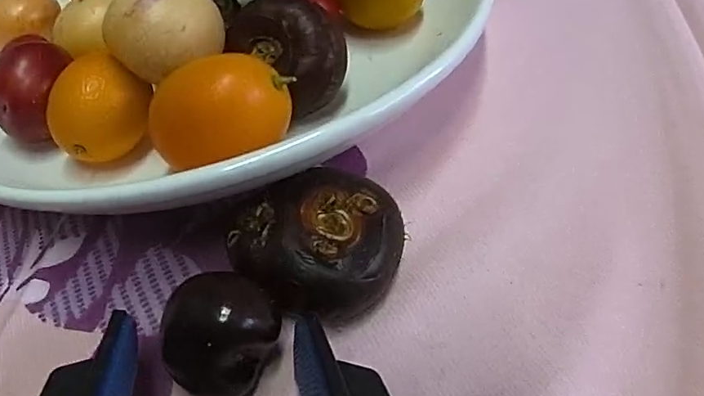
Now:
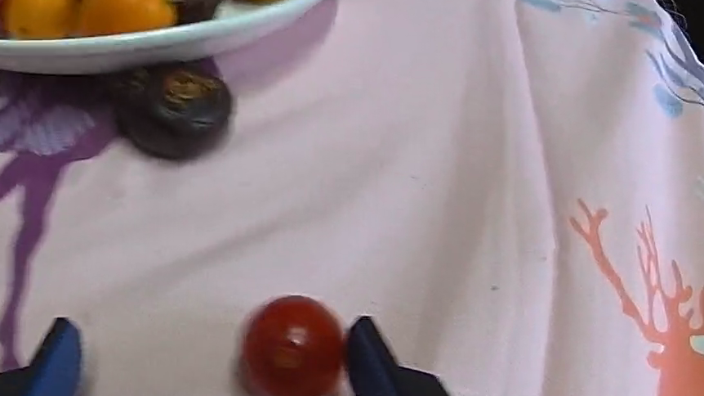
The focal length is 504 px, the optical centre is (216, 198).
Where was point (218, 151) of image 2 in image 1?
[392, 296]
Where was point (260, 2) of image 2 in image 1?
[392, 32]
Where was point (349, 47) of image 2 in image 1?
[516, 78]
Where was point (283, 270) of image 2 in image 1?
out of view
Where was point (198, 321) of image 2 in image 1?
out of view
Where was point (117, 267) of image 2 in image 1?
out of view
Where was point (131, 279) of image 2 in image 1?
out of view
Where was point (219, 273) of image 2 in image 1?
out of view
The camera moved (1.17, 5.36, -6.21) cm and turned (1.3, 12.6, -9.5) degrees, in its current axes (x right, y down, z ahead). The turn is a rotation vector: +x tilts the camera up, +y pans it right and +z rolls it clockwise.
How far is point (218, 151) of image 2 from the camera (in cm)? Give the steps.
Match in image 1: (392, 296)
Lens distortion: too large to triangulate
Depth by eye ~ 19.7 cm
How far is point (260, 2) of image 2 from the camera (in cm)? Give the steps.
Match in image 1: (392, 32)
Lens distortion: too large to triangulate
Depth by eye ~ 25.4 cm
